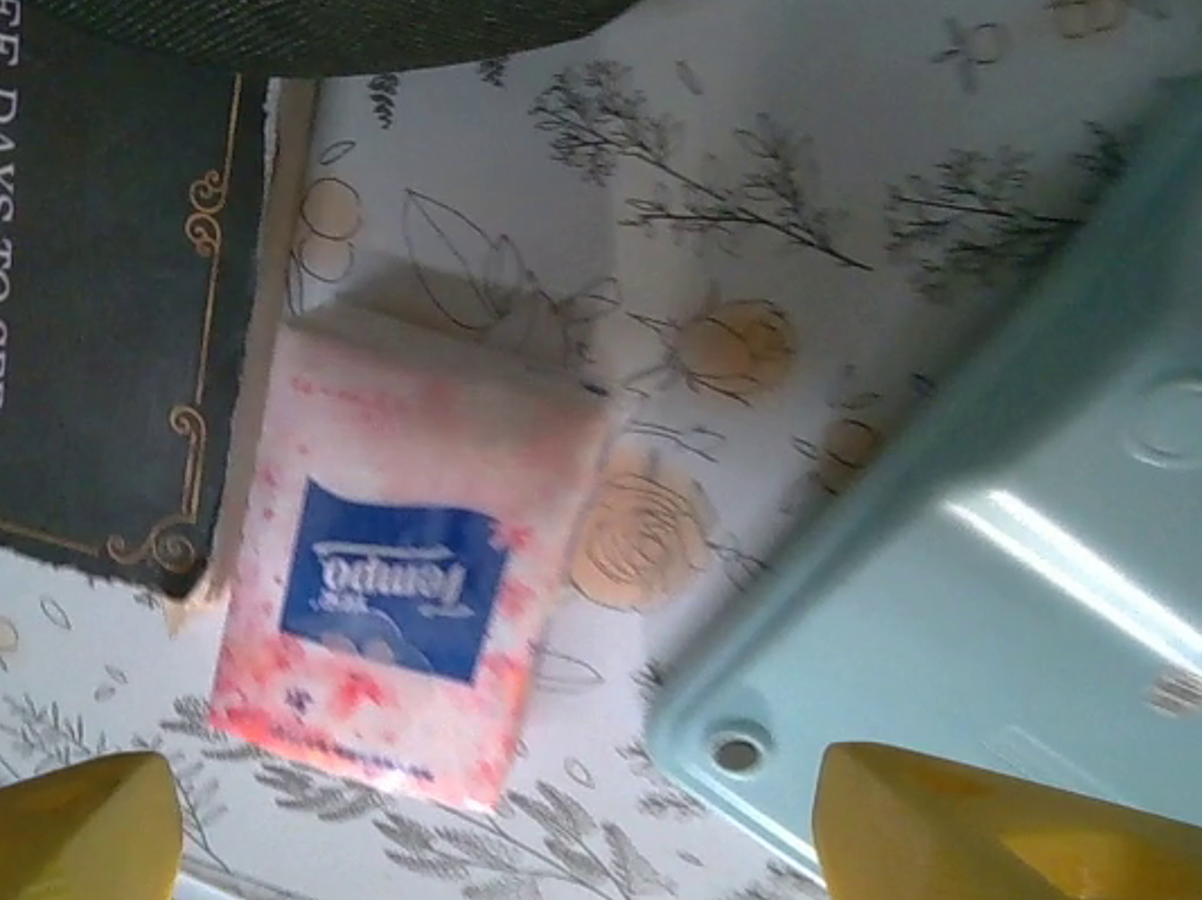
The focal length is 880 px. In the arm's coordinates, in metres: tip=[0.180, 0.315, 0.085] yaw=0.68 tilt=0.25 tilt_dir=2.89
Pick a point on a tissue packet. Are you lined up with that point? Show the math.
Tissue packet: at (391, 580)
Where the gripper would land: (536, 614)
Offset right in the image ≈ -0.023 m
Offset up in the image ≈ 0.005 m
Image right, in the arm's axes = (cos(yaw), sin(yaw)) = (cos(0.68), sin(0.68)) = (0.778, 0.629)
Image up, in the arm's axes = (-sin(yaw), cos(yaw)) = (-0.629, 0.778)
Move = offset right × image right + offset up × image up = -0.023 × (0.778, 0.629) + 0.005 × (-0.629, 0.778) = (-0.021, -0.011) m
Target = tip + move = (0.180, 0.315) + (-0.021, -0.011) = (0.159, 0.304) m
Distance to move = √((-0.021)² + (-0.011)²) = 0.024 m
Lined up (within 0.02 m)? 0.024 ≥ 0.02, so no
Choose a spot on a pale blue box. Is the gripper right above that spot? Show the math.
Pale blue box: at (977, 589)
Where the gripper would land: (536, 614)
Offset right in the image ≈ 0.066 m
Offset up in the image ≈ 0.005 m
Image right, in the arm's axes = (cos(yaw), sin(yaw)) = (cos(0.68), sin(0.68)) = (0.778, 0.629)
Image up, in the arm's axes = (-sin(yaw), cos(yaw)) = (-0.629, 0.778)
Move = offset right × image right + offset up × image up = 0.066 × (0.778, 0.629) + 0.005 × (-0.629, 0.778) = (0.048, 0.045) m
Target = tip + move = (0.180, 0.315) + (0.048, 0.045) = (0.228, 0.360) m
Distance to move = √(0.048² + 0.045²) = 0.066 m
Lined up (within 0.02 m)? 0.066 ≥ 0.02, so no
